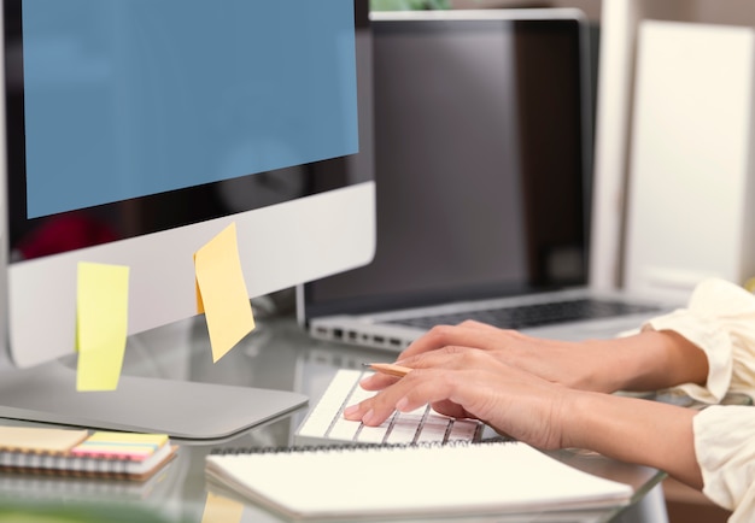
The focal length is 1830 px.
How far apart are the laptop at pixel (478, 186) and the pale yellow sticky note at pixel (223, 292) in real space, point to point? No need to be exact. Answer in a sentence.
As the crow flies, the laptop at pixel (478, 186) to the pale yellow sticky note at pixel (223, 292) is 0.5m.
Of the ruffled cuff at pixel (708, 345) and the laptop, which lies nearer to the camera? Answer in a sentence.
From the camera's viewpoint, the closer of the ruffled cuff at pixel (708, 345) and the laptop is the ruffled cuff.
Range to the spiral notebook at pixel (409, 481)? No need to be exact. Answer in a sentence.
In this image, the depth of the spiral notebook at pixel (409, 481) is roughly 1.0m.
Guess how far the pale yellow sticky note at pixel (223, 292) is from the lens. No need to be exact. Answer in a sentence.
The distance from the camera to the pale yellow sticky note at pixel (223, 292) is 1.2m.
